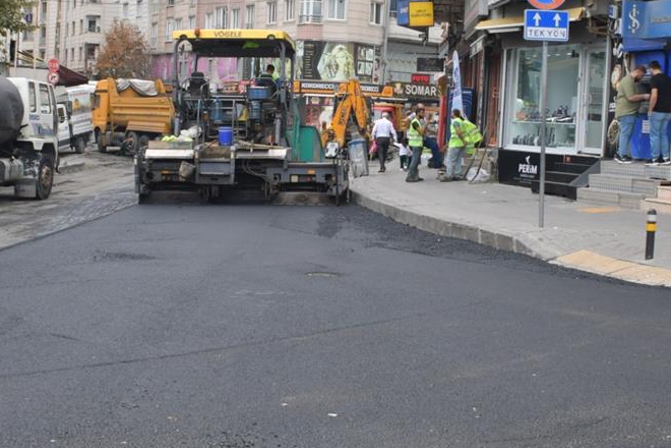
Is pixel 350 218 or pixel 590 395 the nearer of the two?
pixel 590 395

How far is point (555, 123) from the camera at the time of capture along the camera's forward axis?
2176 centimetres

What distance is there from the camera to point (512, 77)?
77.4ft

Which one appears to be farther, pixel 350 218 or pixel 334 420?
pixel 350 218

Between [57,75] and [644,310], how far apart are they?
29.7 meters

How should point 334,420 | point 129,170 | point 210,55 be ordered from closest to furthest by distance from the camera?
point 334,420
point 210,55
point 129,170

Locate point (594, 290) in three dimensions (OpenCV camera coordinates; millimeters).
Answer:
(2472, 633, 10291)

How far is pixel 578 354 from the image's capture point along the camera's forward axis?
750 cm

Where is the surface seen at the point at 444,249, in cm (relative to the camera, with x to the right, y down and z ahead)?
(137, 32, 1348)

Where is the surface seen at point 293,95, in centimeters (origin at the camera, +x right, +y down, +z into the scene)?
(-82, -250, 2063)

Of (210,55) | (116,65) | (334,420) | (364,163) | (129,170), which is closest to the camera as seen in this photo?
(334,420)

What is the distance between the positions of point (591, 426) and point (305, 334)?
2.76 metres

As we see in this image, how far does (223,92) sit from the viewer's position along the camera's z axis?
20.5m

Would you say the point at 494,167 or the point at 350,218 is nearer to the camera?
the point at 350,218

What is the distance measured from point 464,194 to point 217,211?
15.9ft

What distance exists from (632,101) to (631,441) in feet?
43.2

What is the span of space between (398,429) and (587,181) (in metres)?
13.6

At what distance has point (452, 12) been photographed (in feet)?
104

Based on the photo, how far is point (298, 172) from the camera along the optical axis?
1990cm

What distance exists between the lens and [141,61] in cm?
7131

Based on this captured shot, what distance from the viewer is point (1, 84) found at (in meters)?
21.1

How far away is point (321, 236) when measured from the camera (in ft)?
48.4

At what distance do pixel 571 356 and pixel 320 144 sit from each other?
1366cm
